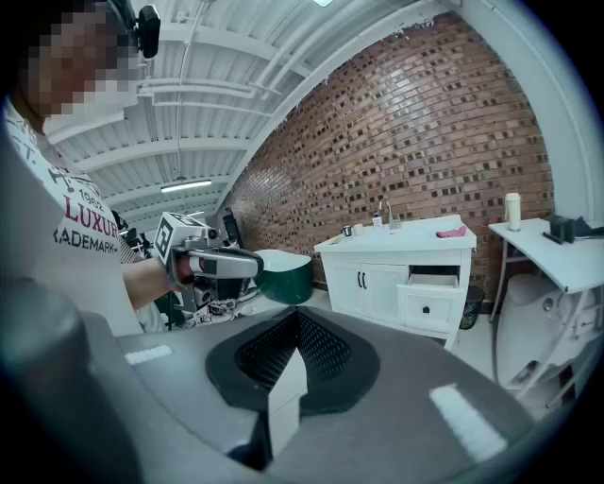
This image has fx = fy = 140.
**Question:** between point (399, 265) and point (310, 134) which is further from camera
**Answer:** point (310, 134)

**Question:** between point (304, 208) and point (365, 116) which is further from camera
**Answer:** point (304, 208)

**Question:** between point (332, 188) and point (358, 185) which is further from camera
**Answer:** point (332, 188)

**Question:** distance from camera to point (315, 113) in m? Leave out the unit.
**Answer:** 1.57

